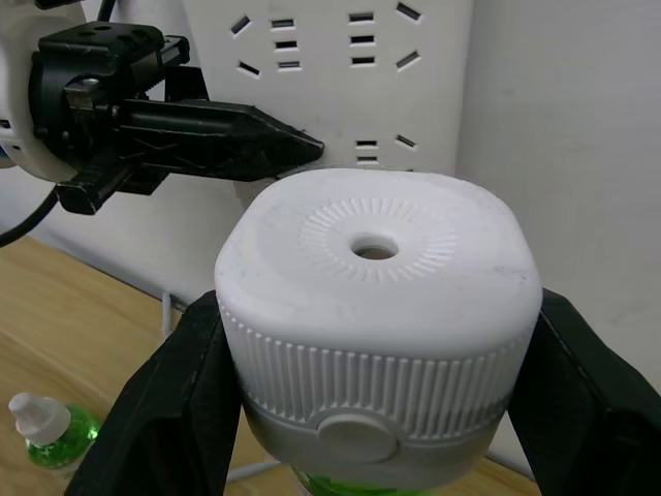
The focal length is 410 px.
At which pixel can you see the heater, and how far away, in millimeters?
[377,315], 60 millimeters

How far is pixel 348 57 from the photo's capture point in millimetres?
133

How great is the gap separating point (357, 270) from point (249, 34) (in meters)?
0.104

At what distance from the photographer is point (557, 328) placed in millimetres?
69

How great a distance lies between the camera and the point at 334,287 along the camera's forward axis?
6.4cm

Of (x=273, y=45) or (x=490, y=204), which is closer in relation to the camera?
(x=490, y=204)

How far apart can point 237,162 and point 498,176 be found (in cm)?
11.1

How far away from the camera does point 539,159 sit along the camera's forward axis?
0.165 m

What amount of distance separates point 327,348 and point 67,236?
0.538 metres

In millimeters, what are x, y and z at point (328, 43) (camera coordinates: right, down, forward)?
(-1, -67, 132)

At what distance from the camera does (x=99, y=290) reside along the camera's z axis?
42.9 centimetres

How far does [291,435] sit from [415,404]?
23 mm

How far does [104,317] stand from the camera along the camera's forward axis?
401 mm

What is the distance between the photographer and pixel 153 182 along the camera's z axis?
0.540ft

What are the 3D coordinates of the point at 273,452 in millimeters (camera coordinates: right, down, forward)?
(-11, 39, 77)

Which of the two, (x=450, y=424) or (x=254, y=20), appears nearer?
(x=450, y=424)

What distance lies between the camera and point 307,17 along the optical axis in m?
0.127
